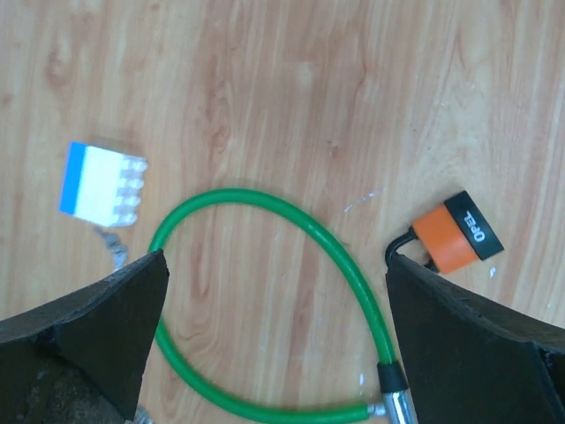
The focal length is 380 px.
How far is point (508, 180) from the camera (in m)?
0.258
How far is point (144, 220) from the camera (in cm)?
35.1
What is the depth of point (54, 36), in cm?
37.7
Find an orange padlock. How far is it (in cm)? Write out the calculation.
Pixel: (454, 233)
Edges: (421, 217), (454, 269)
Size in pixels = sqrt((454 - 421)**2 + (269 - 217)**2) = 62 px
Physical size ~ 4.1 cm
Distance from the camera = focal length * physical size / size in pixels = 380 * 4.1 / 62 = 25.1 cm
